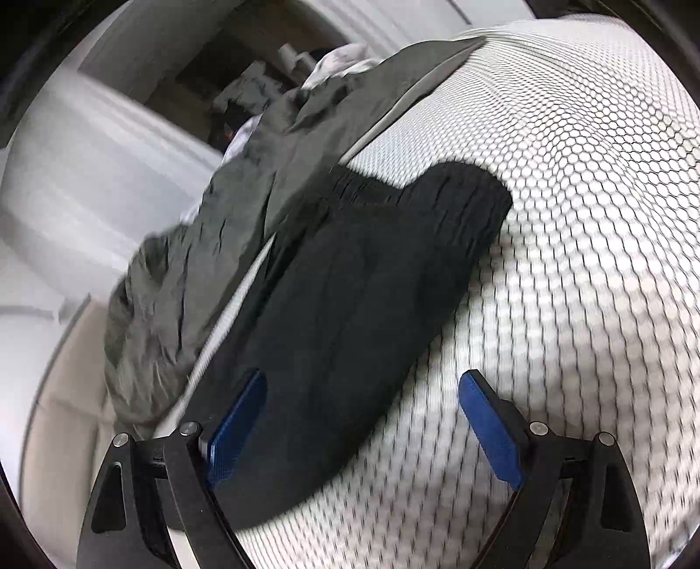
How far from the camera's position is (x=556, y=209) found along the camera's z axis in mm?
127

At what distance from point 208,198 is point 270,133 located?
0.965 ft

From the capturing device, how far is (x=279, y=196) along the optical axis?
483mm

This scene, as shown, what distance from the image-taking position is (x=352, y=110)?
1.356 feet

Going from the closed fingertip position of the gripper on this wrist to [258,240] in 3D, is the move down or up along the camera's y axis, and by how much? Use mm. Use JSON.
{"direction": "up", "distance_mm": 157}

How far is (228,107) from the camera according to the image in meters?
2.49

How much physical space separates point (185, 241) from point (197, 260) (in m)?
0.14

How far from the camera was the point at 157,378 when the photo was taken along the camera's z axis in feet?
1.90

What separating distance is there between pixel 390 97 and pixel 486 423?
488 mm

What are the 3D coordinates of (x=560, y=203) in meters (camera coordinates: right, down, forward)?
(0.126, -0.060, 0.126)

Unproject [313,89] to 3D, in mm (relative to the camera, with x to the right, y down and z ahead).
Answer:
(-117, -568, 567)

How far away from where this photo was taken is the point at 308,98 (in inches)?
22.51

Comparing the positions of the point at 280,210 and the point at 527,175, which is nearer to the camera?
the point at 527,175

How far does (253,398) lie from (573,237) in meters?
0.17

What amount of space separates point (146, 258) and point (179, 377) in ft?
1.42

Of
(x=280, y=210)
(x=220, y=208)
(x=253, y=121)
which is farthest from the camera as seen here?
(x=253, y=121)

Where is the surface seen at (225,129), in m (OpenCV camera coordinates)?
(-1.617, -2.097, 2.572)

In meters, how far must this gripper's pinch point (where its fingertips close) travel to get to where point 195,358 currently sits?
0.59

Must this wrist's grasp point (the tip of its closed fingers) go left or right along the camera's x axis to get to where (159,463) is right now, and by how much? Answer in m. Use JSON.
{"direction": "left", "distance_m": 0.059}

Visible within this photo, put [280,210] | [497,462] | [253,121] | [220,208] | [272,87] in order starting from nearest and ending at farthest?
[497,462] < [280,210] < [220,208] < [253,121] < [272,87]

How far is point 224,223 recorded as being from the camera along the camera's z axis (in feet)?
1.92

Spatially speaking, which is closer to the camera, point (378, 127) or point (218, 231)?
point (378, 127)

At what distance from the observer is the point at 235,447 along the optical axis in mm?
75

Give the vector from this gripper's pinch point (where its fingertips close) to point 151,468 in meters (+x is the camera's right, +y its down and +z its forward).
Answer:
(-0.061, 0.012, -0.079)

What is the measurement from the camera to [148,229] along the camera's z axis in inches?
60.31

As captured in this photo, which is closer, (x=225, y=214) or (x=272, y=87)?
(x=225, y=214)

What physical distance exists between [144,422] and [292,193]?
84.0 cm
